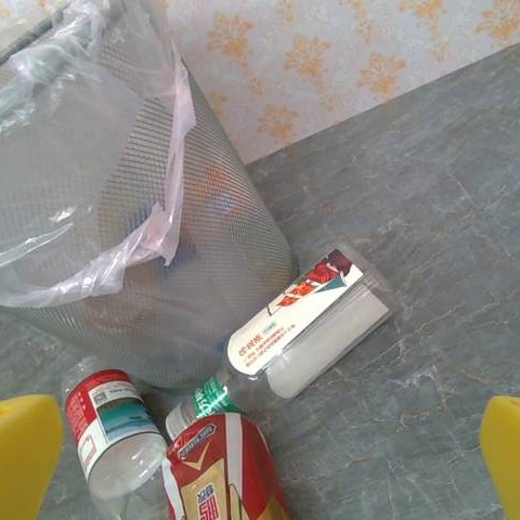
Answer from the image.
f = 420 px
1. Answer false or true: in the wrist camera view, the gripper is to the right of the red-label bottle seen at (114, 433).
true
2. A sideways reach starts at the red-label bottle seen at (114, 433) and ends at the white-label bottle seen at (309, 325). Which image direction is that, left or right?
right
